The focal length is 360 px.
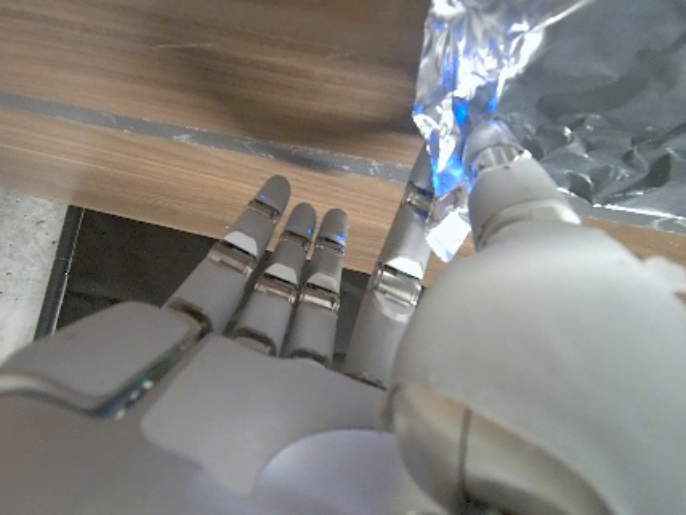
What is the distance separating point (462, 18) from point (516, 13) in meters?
0.013

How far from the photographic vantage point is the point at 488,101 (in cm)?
11.2

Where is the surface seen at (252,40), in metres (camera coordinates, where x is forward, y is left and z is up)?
(0.133, 0.033, 0.072)

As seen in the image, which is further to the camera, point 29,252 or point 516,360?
point 29,252

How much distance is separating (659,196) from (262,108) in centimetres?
17.0

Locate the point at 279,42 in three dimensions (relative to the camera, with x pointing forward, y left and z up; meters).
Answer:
(0.130, 0.023, 0.070)

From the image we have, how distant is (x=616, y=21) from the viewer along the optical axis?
8.8 centimetres

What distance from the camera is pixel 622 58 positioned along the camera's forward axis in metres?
0.095

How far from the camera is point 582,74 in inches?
4.00

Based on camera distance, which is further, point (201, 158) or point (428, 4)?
point (201, 158)

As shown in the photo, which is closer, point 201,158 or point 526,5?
point 526,5

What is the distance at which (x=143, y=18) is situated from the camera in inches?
5.28

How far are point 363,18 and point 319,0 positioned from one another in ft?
0.045

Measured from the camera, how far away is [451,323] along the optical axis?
0.058 metres

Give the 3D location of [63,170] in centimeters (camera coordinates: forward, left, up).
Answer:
(33.9, 26.9, 7.6)

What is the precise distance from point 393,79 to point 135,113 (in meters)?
0.153

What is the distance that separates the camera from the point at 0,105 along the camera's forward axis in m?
0.233

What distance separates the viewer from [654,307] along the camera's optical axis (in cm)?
5.4

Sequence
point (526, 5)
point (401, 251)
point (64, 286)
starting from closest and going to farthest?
point (526, 5)
point (401, 251)
point (64, 286)

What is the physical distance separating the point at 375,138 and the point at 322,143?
30 mm

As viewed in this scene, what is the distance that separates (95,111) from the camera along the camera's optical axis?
0.212 meters

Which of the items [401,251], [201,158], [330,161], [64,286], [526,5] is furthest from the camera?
[64,286]

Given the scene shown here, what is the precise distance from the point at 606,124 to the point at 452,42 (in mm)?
56
